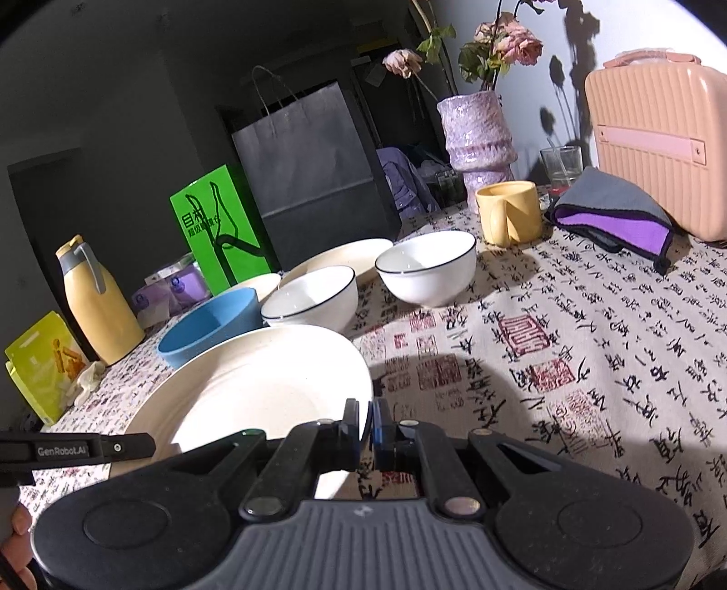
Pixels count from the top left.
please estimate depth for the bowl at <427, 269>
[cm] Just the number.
31.9

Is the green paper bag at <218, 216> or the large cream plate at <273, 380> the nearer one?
large cream plate

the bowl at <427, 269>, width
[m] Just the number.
0.102

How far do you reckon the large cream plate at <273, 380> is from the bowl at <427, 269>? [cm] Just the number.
18.0

